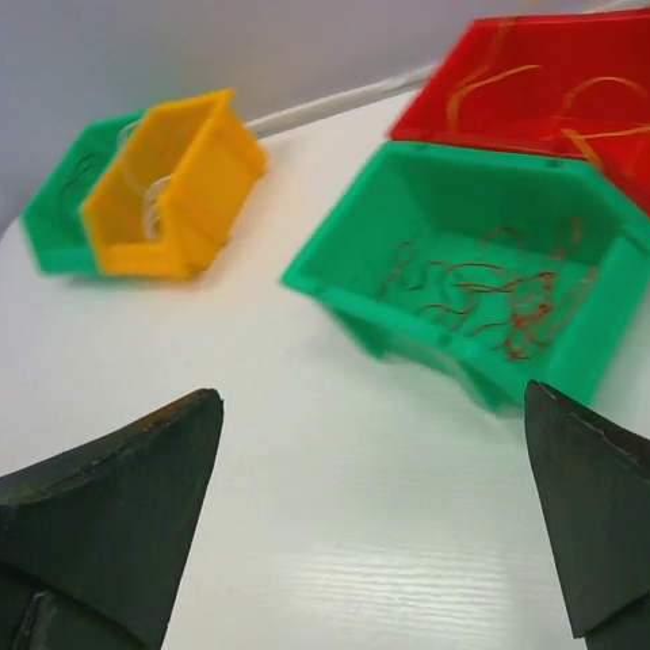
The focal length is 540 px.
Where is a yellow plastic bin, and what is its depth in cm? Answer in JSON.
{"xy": [160, 213], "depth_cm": 45.1}
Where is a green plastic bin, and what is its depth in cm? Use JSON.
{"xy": [436, 224], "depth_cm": 38.5}
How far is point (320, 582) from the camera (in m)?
0.298
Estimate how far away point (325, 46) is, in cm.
53.8
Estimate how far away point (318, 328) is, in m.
0.402
